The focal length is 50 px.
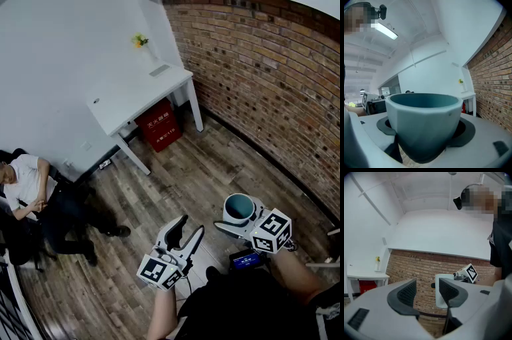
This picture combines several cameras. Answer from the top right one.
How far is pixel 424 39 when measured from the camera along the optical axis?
5.097 feet

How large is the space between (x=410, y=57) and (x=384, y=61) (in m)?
2.336

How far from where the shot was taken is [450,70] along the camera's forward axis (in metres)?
1.394

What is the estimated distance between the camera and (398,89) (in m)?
3.047

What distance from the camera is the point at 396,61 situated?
2.042 meters

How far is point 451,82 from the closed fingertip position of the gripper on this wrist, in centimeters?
148.1

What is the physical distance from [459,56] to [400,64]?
7.198 ft

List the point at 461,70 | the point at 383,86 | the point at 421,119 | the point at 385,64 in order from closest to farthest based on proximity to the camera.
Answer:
the point at 421,119, the point at 461,70, the point at 385,64, the point at 383,86

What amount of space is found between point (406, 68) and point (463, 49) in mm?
1946

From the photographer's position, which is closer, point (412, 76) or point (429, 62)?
point (429, 62)

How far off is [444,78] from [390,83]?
133.78 inches

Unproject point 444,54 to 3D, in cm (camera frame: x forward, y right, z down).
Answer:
(141.4, 55.1, -95.8)

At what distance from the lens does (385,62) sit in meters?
2.375

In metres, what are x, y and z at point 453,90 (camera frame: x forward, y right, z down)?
(1.388, 0.746, 0.178)

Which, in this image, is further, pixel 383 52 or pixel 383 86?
pixel 383 86

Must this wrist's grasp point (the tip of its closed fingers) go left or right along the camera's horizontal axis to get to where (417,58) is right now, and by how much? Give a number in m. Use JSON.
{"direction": "left", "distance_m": 0.365}

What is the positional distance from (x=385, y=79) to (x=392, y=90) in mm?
1246

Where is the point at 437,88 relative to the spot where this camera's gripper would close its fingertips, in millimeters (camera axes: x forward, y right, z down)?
(1424, 328, 84)

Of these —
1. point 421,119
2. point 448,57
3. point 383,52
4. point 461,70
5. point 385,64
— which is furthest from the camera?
point 385,64

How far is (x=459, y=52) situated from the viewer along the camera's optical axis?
0.994m

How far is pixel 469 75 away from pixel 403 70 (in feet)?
7.700

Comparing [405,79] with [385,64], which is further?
[385,64]

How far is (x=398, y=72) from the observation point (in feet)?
6.549

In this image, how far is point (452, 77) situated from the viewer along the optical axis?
4.532 ft

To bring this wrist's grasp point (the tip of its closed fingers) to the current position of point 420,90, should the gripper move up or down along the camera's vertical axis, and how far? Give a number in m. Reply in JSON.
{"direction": "down", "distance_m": 0.160}

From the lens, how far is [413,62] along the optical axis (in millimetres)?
1711

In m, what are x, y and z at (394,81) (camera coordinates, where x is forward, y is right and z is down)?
(2.720, -2.094, -0.162)
